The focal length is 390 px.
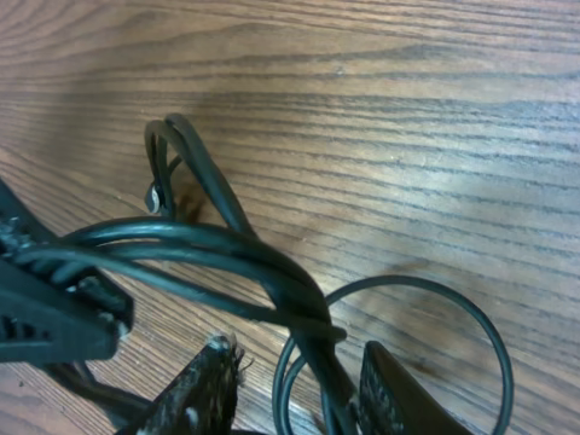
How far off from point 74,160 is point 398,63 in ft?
0.756

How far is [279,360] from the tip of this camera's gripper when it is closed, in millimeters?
114

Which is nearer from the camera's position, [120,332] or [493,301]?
[120,332]

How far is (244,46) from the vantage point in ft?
0.730

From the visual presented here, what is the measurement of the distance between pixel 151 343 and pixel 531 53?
0.251m

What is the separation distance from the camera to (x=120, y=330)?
0.108 metres

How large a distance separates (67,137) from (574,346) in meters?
0.325

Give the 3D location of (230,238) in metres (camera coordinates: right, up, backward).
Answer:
(-0.014, -0.005, -0.090)

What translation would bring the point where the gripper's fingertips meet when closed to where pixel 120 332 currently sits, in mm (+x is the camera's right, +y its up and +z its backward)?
(-49, 3, -13)

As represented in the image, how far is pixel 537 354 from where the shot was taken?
0.154m

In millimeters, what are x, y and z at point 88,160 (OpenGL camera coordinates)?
(-140, 40, -277)

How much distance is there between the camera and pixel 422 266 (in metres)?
0.175

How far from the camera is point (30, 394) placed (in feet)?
0.964

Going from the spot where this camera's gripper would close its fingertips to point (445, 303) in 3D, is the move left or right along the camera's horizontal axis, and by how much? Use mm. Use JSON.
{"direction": "right", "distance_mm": 65}

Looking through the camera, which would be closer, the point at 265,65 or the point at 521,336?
the point at 521,336

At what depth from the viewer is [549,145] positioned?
6.08 inches

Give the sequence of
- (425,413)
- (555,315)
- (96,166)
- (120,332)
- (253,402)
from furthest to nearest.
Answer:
(96,166) > (253,402) > (555,315) > (120,332) > (425,413)

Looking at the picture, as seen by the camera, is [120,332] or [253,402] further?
[253,402]

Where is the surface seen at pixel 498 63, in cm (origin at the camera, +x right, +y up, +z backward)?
(9.0, 6.6, -16.4)

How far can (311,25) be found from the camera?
0.204 metres

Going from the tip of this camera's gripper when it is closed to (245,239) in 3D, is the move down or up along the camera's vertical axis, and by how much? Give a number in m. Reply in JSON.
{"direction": "up", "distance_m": 0.029}

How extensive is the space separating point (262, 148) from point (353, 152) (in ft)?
0.170

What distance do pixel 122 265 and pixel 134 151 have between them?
18.2cm

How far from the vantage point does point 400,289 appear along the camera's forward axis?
0.586 feet

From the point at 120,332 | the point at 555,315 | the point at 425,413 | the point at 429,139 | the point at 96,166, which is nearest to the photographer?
the point at 425,413

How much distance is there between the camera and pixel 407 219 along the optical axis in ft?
0.585

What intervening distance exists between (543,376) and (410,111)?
125 millimetres
